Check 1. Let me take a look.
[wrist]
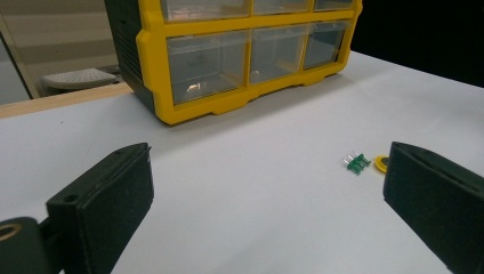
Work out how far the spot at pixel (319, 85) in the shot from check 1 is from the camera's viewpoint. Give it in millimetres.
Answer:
453 millimeters, roughly.
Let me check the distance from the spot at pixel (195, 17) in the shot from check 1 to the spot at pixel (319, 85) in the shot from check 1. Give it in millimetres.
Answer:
Close to 268 millimeters.
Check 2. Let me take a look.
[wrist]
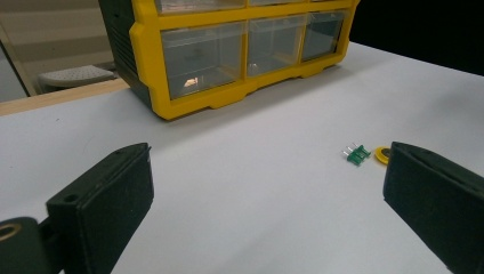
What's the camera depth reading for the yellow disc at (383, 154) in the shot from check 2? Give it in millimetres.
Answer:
Depth: 265 millimeters.
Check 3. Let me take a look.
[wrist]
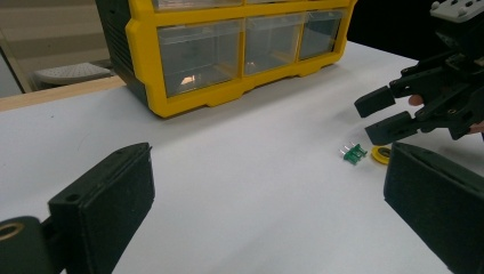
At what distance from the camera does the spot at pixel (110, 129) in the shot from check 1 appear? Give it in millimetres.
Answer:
Its depth is about 302 millimeters.
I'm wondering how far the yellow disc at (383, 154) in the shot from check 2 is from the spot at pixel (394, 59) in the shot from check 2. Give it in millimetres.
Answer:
391 millimeters
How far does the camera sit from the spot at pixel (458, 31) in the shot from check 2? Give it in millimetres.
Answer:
I'd estimate 648 millimeters.
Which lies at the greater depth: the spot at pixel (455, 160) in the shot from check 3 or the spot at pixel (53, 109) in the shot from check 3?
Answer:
The spot at pixel (53, 109) in the shot from check 3 is the farther one.
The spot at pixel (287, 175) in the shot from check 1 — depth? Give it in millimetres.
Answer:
Around 253 millimeters.
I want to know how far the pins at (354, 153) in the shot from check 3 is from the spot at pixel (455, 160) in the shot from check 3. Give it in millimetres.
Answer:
The distance is about 117 millimeters.
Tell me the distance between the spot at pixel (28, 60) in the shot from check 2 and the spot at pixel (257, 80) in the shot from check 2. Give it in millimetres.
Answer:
1177 millimeters or so.
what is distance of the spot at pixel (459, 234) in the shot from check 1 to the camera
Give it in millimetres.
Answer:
It's about 64 millimeters away.
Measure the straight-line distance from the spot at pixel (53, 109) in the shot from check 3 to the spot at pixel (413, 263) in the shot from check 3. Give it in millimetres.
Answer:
That's roughly 411 millimeters.
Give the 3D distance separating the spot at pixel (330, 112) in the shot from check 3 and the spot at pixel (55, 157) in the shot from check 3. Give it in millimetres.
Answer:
Straight line: 328 millimeters.
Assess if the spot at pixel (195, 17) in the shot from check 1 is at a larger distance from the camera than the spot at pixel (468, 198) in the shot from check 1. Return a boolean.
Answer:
true
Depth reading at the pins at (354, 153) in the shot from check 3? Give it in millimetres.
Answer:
It's 263 millimeters away.
